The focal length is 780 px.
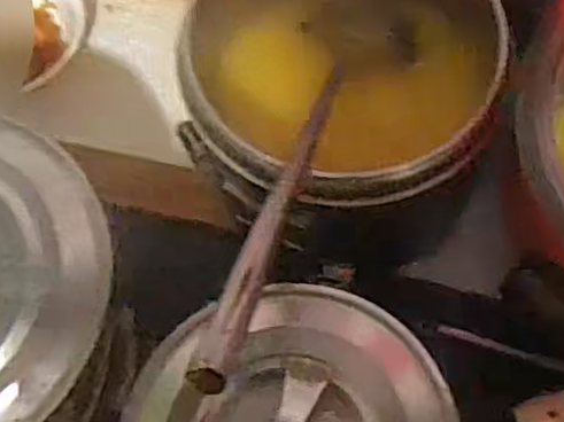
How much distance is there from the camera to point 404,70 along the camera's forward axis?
2.287 feet

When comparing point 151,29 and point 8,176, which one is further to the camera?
point 151,29

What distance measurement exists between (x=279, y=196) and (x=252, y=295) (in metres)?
0.086

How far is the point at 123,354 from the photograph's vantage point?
59.6 cm

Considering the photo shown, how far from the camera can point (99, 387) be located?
1.863ft

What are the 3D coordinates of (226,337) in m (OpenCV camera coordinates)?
(-0.029, 0.068, 0.423)

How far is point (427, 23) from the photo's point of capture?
2.225 feet

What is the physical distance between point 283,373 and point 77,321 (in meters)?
0.150

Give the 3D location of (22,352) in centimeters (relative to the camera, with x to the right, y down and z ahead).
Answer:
(-17.5, 9.7, 54.8)

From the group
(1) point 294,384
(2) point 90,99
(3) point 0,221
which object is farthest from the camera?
(2) point 90,99

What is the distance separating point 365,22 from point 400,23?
0.099ft

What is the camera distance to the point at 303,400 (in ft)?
1.643

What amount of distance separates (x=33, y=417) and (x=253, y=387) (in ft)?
0.516

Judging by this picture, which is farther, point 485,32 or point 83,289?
point 485,32

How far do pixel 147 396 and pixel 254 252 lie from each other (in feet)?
0.433

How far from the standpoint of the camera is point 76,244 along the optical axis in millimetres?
555

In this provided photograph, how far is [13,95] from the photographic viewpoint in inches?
33.82

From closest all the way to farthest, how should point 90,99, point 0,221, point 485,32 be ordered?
1. point 0,221
2. point 485,32
3. point 90,99

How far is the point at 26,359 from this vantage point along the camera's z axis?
54.8 cm

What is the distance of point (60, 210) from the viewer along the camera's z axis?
1.849ft

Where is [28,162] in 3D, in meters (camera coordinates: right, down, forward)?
(-0.181, -0.034, 0.584)

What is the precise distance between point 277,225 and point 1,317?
0.203 m

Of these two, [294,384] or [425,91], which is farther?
[425,91]
